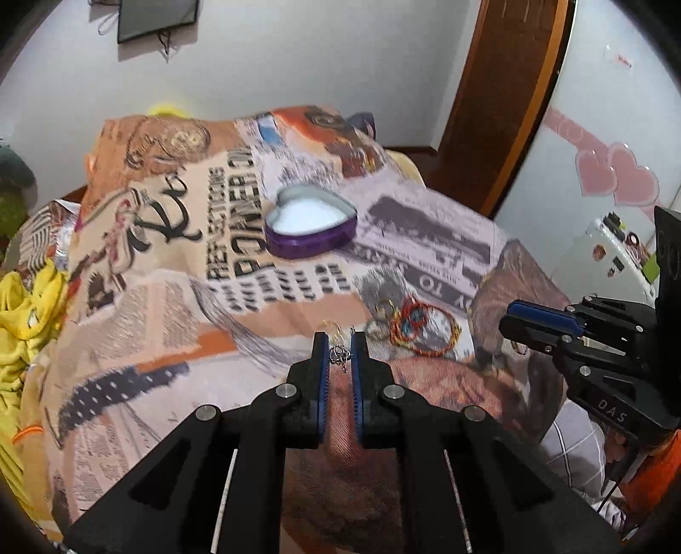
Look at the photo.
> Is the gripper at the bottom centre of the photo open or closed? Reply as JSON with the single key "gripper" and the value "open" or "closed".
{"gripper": "closed"}
> What distance is the point at (x=549, y=399) from the camera at? Answer in inches. Leave out the unit.
6.7
> Quick one: depth of the heart tin @ (x=311, y=228)? Answer in inches. Leave out the unit.
11.0
> ok so the spot @ (x=339, y=354) and the point at (x=261, y=64), which one is further away from the camera in this shot
point at (x=261, y=64)
> For this photo, is the point at (x=176, y=219) or the point at (x=472, y=157) closer to the camera?
point at (x=176, y=219)
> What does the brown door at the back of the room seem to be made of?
Wood
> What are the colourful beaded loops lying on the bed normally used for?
Wearing as jewellery
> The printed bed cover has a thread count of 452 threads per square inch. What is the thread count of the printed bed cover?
452 threads per square inch
